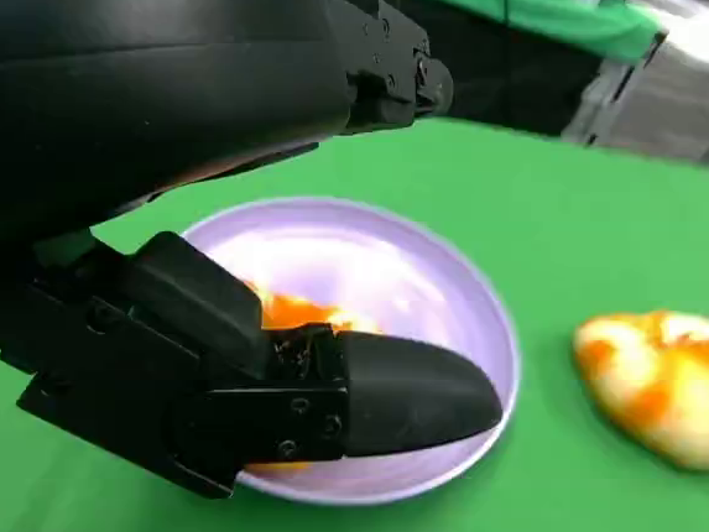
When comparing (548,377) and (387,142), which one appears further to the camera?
(387,142)

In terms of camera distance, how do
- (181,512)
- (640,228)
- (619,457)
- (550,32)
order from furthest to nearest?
(550,32) > (640,228) > (619,457) > (181,512)

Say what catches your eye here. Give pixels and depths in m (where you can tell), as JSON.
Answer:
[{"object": "plate", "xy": [452, 275], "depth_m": 0.301}, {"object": "bread", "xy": [297, 314]}]

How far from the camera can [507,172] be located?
1.534 ft

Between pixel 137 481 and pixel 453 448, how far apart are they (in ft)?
0.446

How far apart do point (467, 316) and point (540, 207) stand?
19.0 centimetres

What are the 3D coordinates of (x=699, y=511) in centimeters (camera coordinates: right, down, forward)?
(16.7, 11.9, 23.2)

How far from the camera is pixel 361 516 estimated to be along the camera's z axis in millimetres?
204

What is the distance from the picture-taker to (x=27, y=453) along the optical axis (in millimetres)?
199

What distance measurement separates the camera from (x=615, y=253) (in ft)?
1.289

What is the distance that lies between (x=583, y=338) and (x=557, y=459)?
7.5cm

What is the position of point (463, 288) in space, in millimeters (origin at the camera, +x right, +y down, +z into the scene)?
(66, 14, 295)

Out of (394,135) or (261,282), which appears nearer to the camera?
(261,282)

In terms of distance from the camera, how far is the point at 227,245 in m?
0.297

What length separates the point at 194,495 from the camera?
199 millimetres

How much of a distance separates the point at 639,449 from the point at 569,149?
38.2 centimetres

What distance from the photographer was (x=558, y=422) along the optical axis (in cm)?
25.8

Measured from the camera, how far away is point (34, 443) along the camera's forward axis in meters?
0.202
